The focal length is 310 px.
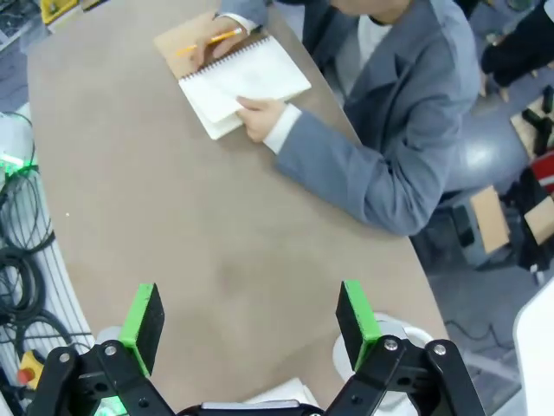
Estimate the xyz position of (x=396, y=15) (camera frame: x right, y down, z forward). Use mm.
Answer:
(188, -316, 402)

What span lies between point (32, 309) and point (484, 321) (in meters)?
1.946

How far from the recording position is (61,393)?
65 mm

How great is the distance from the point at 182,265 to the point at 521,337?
735 millimetres

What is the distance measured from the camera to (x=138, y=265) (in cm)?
49.8

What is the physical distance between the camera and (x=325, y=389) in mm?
485

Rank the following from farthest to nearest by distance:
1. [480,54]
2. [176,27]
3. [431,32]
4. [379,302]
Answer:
1. [480,54]
2. [176,27]
3. [379,302]
4. [431,32]

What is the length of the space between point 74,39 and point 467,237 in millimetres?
1384

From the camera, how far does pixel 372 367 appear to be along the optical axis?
0.084 metres

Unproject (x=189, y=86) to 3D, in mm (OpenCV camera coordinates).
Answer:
(-165, -241, 541)

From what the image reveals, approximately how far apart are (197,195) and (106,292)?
0.240 m

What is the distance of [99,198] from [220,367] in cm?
36.7

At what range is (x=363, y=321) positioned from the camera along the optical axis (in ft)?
0.349

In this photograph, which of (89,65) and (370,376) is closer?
(370,376)

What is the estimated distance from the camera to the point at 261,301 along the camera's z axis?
501mm

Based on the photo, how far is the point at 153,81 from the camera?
541 millimetres

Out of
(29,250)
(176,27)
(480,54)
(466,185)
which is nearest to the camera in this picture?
(176,27)

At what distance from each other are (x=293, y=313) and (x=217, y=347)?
0.141 metres

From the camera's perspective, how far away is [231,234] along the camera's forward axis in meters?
0.513

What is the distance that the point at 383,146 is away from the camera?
1.733 feet

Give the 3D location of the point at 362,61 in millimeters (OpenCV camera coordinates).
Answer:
(164, -295, 543)

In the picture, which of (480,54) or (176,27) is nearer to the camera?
(176,27)

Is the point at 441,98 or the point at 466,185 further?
the point at 466,185
